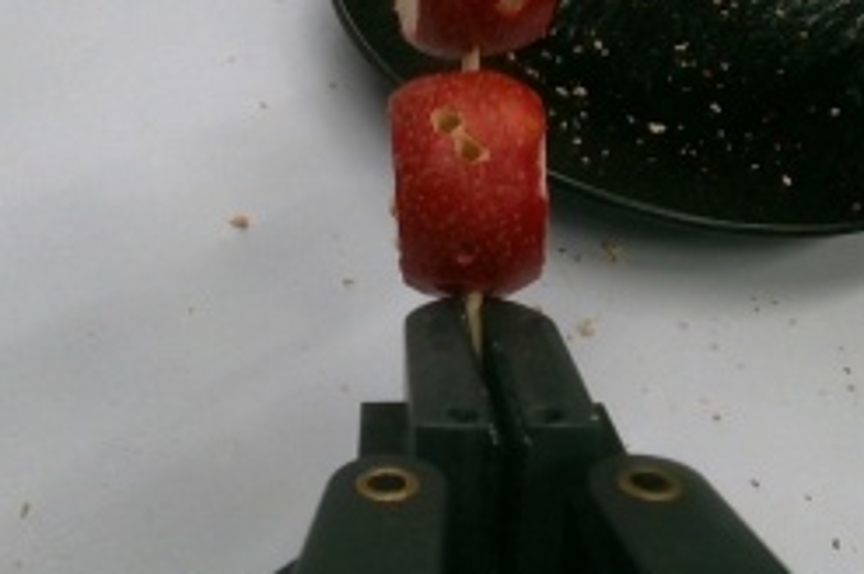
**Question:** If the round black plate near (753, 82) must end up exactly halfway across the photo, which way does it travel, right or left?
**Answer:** Left

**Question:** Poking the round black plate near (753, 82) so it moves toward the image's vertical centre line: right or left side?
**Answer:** Right

